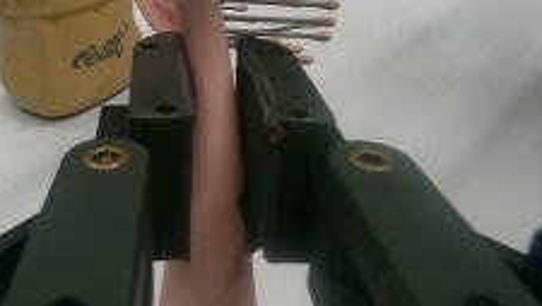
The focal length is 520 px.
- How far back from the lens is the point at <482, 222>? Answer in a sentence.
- The point at <482, 222> has a depth from the camera of 23 cm.
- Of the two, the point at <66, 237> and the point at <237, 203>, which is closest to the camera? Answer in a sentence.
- The nearer to the camera, of the point at <66, 237> and the point at <237, 203>, is the point at <66, 237>.
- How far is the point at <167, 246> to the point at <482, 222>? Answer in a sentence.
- The actual distance between the point at <167, 246> and the point at <482, 222> is close to 18 cm.
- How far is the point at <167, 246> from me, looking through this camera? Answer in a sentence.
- The point at <167, 246> lies at roughly 9 cm from the camera.
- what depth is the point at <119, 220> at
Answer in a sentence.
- The camera sees the point at <119, 220> at a depth of 6 cm.
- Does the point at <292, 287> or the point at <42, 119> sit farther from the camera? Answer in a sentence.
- Comparing the point at <42, 119> and the point at <292, 287>, the more distant object is the point at <42, 119>.
